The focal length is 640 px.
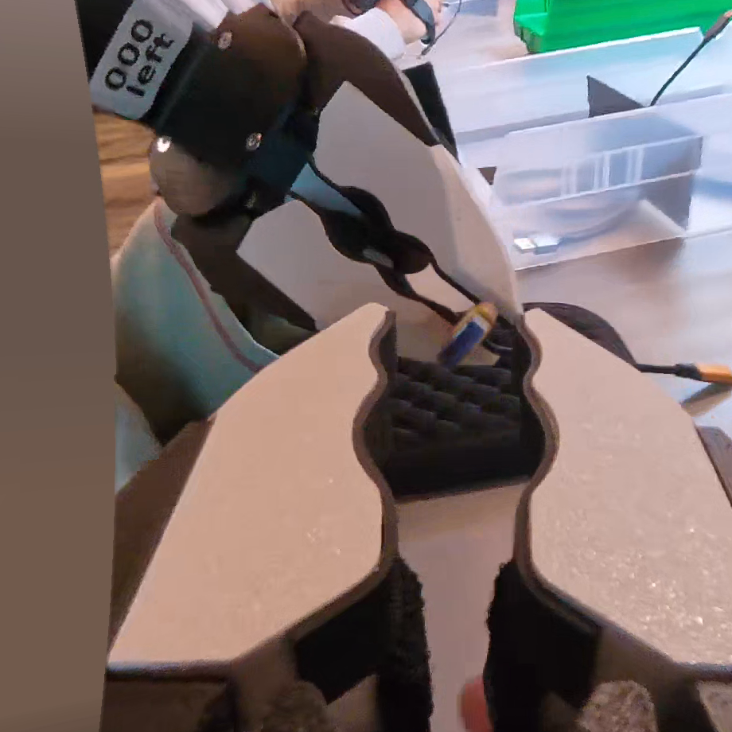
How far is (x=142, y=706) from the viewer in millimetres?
64

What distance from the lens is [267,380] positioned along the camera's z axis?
0.350ft

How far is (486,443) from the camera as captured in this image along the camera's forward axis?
287 mm

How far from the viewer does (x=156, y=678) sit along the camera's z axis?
0.218 ft

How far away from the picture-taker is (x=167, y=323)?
0.320 meters

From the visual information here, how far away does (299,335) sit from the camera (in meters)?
0.299

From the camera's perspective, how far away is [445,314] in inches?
6.84

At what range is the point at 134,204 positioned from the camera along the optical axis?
7.879 ft
